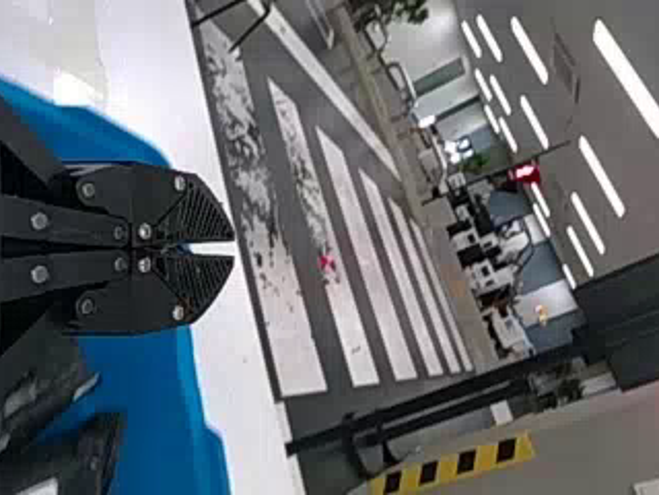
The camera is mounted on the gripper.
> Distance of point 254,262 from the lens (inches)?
81.9 in.
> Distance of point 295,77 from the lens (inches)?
159.6 in.
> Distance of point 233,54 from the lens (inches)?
115.1 in.
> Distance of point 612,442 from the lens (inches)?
68.5 in.
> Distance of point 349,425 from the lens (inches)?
59.6 in.
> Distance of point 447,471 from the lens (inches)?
80.1 in.
